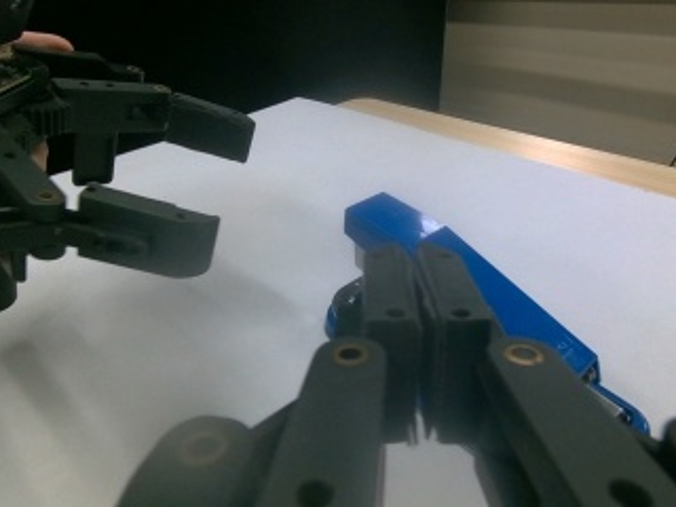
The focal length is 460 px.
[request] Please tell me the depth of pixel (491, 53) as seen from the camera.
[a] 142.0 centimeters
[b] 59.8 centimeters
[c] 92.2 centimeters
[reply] a
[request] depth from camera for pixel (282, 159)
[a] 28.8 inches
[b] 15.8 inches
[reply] b
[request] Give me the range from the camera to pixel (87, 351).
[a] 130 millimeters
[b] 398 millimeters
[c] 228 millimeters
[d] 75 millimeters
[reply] c
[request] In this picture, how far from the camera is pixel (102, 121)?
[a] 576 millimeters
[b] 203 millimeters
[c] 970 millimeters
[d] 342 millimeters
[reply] b
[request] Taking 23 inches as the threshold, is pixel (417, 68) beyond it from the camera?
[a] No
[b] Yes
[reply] b
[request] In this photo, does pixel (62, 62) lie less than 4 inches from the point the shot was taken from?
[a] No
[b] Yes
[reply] a
